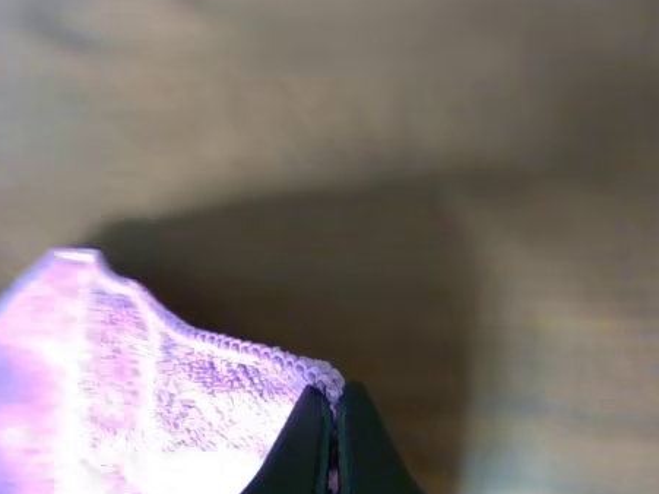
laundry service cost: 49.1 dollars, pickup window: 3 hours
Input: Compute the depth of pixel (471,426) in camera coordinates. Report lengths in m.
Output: Around 0.174 m
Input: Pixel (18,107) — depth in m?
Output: Around 0.254 m
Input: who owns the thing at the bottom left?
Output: can't tell from the photo
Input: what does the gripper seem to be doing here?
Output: it seems to be grabbing a piece of cloth by its edge.
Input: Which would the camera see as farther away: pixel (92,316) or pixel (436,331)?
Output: Pixel (92,316)
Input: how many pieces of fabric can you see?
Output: there's just one.
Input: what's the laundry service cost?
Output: 49.1 dollars
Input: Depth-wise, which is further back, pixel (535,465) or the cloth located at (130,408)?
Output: The cloth located at (130,408)
